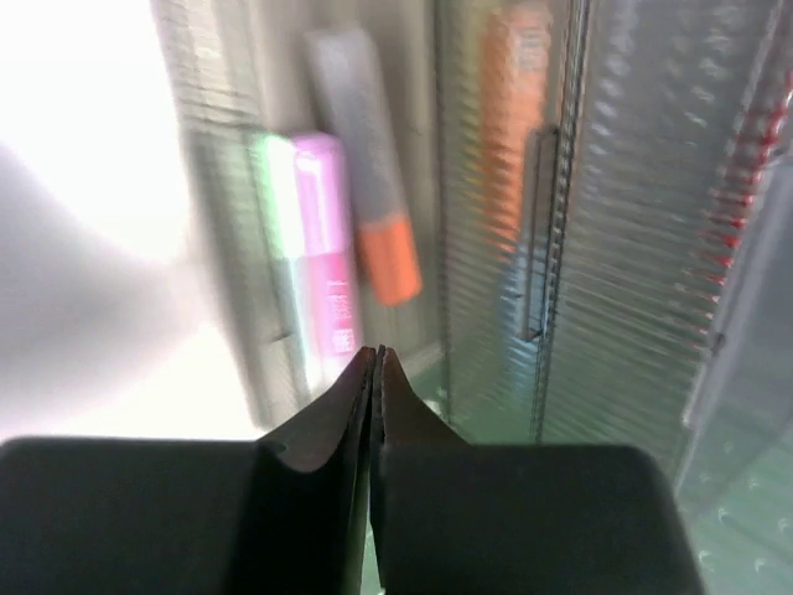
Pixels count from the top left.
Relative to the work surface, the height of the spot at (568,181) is 11.1 centimeters.
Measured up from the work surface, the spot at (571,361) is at 12.0 centimeters.
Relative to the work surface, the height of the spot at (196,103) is 0.0 centimeters.
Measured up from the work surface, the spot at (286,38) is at 0.0 centimeters.
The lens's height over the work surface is 19.2 centimeters.
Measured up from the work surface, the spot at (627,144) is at 12.6 centimeters.
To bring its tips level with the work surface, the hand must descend 8.8 centimeters.
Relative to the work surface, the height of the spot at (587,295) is 12.2 centimeters.
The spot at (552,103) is 10.3 centimeters above the work surface.
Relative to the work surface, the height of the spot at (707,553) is 16.6 centimeters.
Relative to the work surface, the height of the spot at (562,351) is 11.6 centimeters.
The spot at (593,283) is 12.3 centimeters above the work surface.
